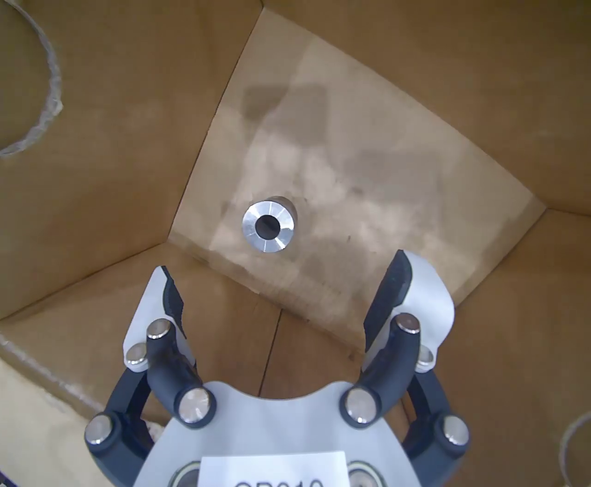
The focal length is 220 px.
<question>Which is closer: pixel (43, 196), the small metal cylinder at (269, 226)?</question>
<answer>pixel (43, 196)</answer>
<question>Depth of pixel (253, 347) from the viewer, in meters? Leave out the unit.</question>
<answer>0.180</answer>
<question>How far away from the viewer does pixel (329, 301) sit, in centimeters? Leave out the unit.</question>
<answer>23.8</answer>
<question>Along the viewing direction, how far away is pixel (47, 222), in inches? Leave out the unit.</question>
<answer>4.4</answer>
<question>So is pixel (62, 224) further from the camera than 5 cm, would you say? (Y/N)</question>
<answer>Y</answer>
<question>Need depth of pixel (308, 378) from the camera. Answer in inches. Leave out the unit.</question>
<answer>7.2</answer>
